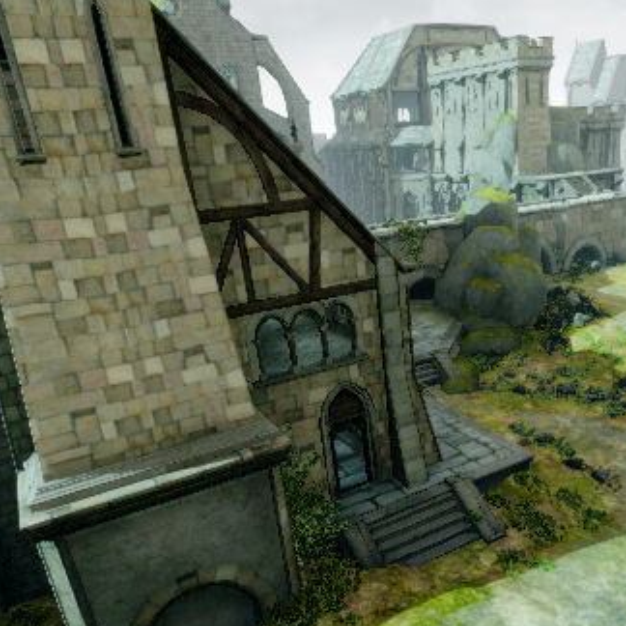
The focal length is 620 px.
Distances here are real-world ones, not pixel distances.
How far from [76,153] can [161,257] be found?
2.29 metres

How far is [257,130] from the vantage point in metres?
16.0

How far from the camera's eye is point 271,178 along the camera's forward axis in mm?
16395

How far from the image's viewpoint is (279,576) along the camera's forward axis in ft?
49.7

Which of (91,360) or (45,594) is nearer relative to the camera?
(91,360)

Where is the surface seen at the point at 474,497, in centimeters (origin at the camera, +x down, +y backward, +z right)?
(579, -1834, 506)

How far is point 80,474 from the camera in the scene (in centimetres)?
1330

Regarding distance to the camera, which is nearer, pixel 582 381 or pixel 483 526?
pixel 483 526

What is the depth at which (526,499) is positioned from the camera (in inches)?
732

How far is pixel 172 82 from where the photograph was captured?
50.1 feet

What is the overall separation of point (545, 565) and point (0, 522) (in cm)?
1457

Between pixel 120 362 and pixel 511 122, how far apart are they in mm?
48021

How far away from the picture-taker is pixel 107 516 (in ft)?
43.1

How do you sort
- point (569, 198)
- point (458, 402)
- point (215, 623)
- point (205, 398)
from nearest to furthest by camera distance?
point (205, 398)
point (215, 623)
point (458, 402)
point (569, 198)

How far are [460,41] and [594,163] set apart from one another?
21407 mm

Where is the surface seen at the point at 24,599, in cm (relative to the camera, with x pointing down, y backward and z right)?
(788, -1778, -767)

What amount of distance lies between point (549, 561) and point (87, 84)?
51.2 feet

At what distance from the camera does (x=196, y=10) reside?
6391 cm

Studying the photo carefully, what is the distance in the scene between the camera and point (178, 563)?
46.2 ft

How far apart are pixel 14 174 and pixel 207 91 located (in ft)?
16.0

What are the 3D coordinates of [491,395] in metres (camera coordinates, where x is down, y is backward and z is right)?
(3.81, -27.58, 8.35)

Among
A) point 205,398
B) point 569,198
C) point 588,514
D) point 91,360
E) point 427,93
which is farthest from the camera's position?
point 427,93

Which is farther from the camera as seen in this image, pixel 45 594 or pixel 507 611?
pixel 45 594
